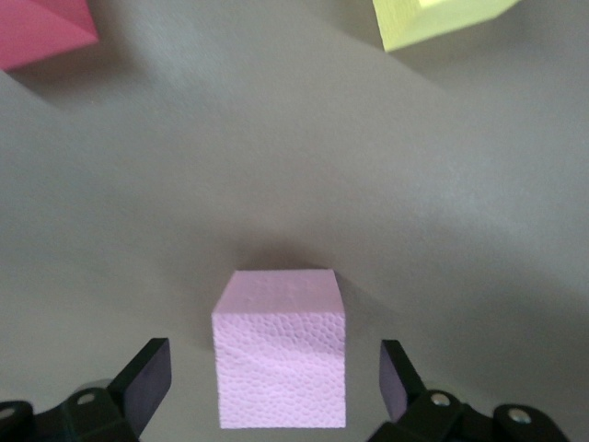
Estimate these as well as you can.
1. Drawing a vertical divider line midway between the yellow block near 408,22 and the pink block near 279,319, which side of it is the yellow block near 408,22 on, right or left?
Right
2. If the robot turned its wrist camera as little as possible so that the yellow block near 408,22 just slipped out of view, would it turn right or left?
Left
